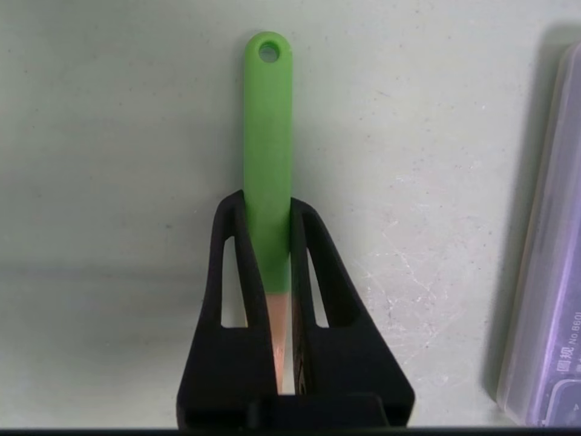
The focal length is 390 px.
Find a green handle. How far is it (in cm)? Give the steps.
Position in the image: (266, 120)
Endpoints: (268, 32), (268, 292)
Apparent size = 292 - 32 = 260 px
Actual size ≈ 7.6 cm
Distance = focal length × actual size / apparent size = 390 × 7.6 / 260 = 11.4 cm
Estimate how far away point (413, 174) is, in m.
0.13
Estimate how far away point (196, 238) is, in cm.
12.9
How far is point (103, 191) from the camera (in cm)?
12.6
